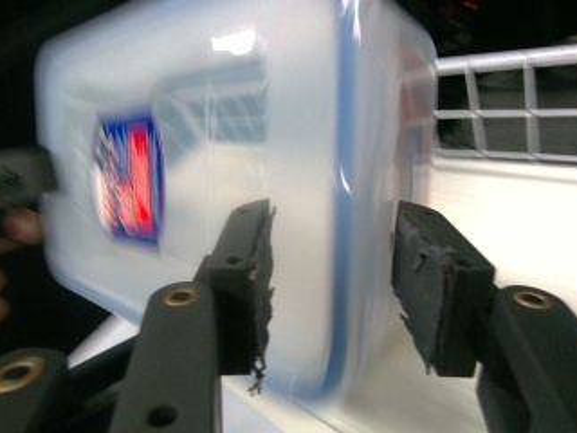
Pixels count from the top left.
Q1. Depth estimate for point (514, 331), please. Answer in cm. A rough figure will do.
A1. The z-distance from the camera to point (514, 331) is 6 cm.

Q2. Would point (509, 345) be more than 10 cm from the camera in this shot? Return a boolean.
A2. False

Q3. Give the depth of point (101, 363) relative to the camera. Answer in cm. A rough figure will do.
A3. The distance from the camera to point (101, 363) comes out to 6 cm.

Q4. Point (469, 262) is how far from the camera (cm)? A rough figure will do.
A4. From the lens, point (469, 262) is about 7 cm away.

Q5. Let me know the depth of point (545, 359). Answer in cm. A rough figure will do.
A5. Point (545, 359) is at a depth of 5 cm.

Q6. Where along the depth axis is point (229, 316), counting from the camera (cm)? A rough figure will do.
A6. From where the picture was taken, point (229, 316) is about 7 cm away.

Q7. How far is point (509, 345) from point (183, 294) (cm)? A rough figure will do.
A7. Point (509, 345) and point (183, 294) are 5 cm apart.

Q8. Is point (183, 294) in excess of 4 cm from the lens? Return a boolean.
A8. True

